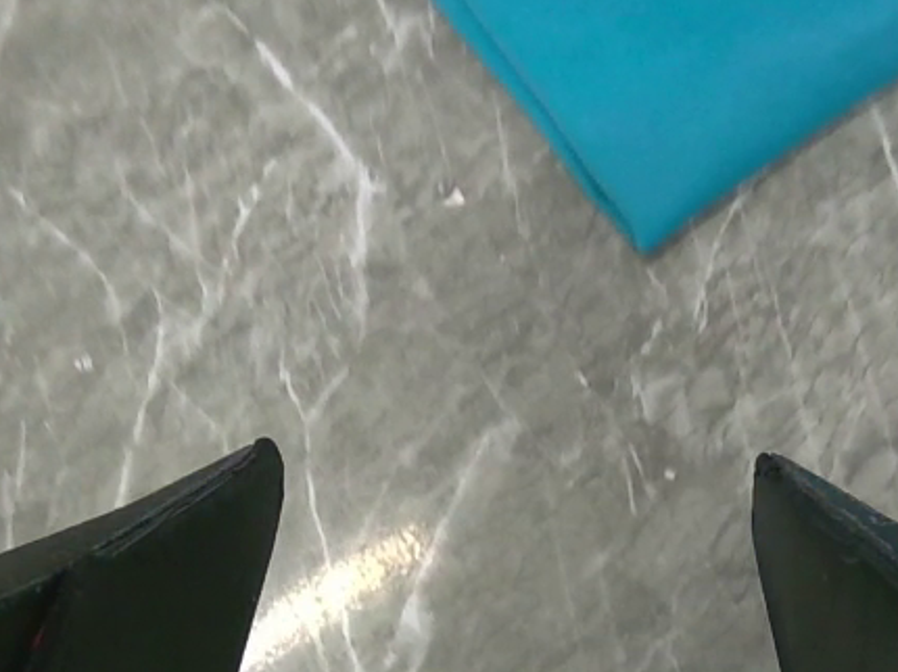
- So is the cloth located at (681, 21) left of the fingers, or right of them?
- Right, no doubt.
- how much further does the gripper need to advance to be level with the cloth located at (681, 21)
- 298 millimetres.
